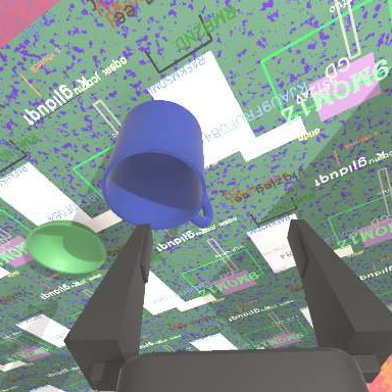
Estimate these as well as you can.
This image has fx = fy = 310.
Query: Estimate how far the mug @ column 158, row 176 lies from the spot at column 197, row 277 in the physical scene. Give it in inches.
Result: About 7.3 inches.
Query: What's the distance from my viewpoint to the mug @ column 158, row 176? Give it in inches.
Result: About 12.2 inches.
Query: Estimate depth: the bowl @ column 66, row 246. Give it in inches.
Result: About 15.0 inches.
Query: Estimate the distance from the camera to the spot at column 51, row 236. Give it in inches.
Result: About 14.5 inches.
